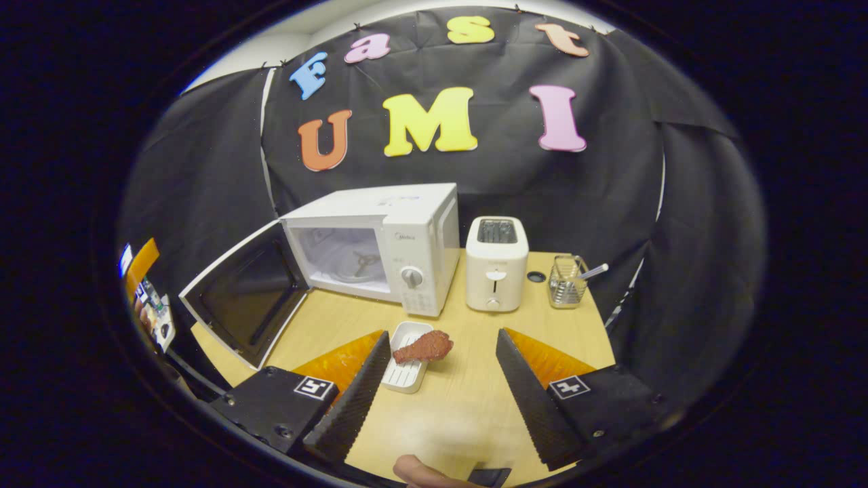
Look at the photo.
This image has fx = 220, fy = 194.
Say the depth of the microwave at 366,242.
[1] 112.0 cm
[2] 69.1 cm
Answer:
2
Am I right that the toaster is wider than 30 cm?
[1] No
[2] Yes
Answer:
1
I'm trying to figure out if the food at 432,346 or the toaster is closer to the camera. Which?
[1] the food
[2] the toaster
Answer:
1
